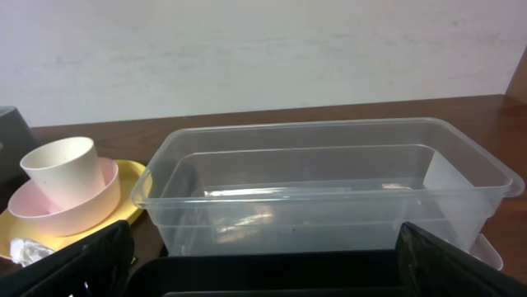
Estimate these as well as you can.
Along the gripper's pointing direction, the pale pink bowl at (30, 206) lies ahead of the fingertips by 18.3 cm.
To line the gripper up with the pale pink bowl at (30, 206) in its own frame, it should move 27.6 cm left and 12.4 cm down.
